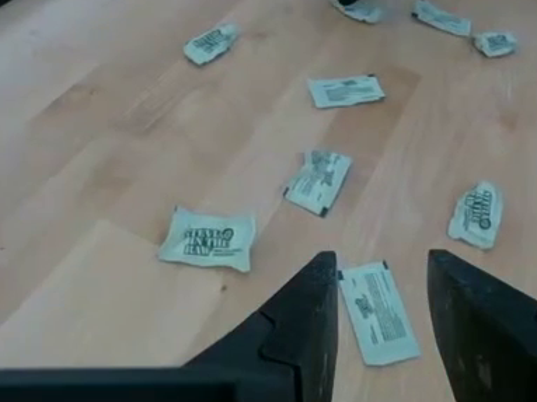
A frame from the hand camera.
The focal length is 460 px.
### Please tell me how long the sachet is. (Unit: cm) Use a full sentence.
From one end to the other, the sachet is roughly 6.0 cm.

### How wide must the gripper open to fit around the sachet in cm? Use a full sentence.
The real width of the sachet is roughly 3.4 cm.

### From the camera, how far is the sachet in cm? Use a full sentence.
Along the camera's viewing axis, the sachet is 27.4 cm out.

